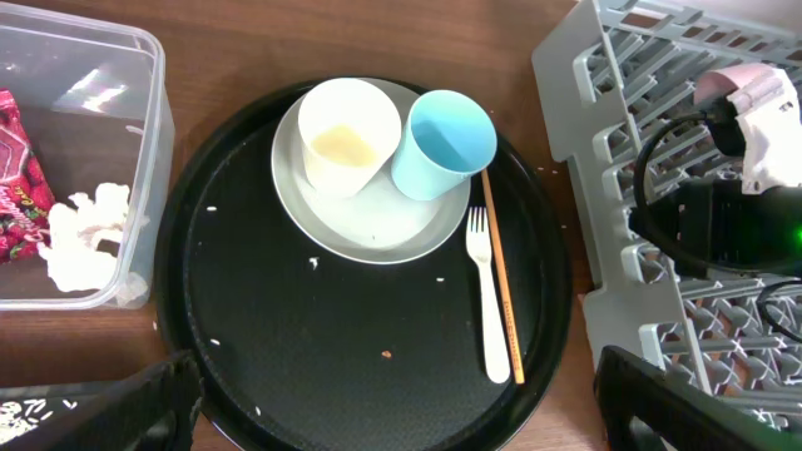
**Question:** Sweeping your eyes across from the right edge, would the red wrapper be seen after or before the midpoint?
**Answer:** After

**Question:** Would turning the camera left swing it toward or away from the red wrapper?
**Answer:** Toward

